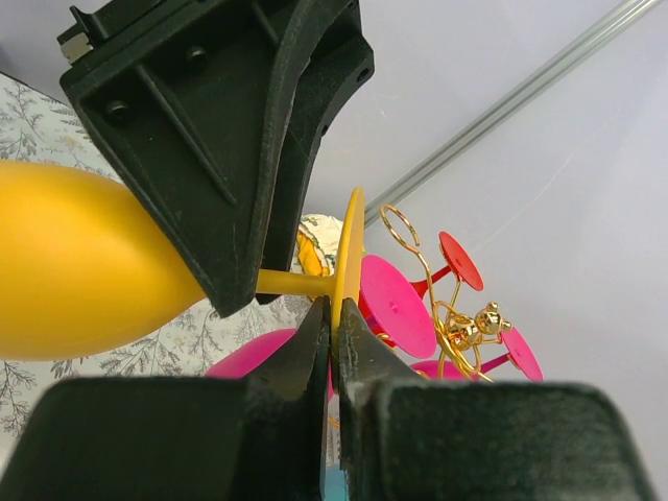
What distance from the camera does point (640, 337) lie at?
1.905 ft

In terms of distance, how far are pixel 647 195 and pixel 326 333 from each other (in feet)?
2.353

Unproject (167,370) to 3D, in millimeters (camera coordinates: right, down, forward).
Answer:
(-192, 130, 459)

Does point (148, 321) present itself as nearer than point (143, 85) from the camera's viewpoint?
No

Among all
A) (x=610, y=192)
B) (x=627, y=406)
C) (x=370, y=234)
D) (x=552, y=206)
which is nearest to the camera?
(x=627, y=406)

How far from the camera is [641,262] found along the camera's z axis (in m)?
0.606

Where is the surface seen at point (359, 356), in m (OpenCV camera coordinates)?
(0.005, 0.023, 0.091)

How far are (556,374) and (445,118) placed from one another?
0.520m

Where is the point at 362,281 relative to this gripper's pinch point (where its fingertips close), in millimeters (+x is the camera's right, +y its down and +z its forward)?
(16, -3, 95)

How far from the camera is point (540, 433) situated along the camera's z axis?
1.24 inches

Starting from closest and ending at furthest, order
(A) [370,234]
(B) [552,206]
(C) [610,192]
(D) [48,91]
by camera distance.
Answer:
1. (D) [48,91]
2. (C) [610,192]
3. (B) [552,206]
4. (A) [370,234]

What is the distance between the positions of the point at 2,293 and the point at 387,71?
709 millimetres

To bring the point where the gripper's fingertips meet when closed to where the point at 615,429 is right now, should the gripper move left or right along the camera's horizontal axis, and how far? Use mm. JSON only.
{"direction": "right", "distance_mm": 23}

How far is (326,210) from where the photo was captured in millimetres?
962

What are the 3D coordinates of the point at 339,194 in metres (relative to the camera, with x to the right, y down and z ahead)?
(0.005, -0.138, 0.932)

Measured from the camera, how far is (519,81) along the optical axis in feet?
2.631

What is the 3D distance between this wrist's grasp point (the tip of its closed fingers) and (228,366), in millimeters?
185

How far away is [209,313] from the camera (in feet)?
1.808

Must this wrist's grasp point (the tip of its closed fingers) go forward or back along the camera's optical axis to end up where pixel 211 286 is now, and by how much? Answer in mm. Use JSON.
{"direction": "back", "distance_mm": 20}

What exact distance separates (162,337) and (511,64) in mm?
761

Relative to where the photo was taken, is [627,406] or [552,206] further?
[552,206]

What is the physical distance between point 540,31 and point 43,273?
85.6cm

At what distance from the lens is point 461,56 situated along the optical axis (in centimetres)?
72.9

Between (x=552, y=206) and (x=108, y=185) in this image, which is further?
(x=552, y=206)

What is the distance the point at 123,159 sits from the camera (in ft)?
0.411

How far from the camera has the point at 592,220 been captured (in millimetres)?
668

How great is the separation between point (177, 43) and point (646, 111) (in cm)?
79.5
